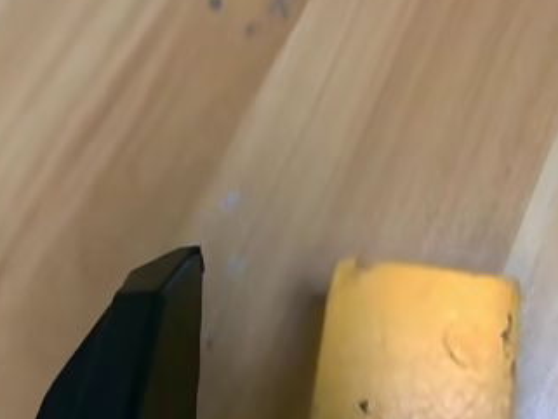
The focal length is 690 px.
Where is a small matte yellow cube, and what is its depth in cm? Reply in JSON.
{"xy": [416, 367], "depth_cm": 14.1}
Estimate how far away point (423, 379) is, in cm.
14.0
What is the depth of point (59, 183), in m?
0.190
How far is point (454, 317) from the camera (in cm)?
14.4
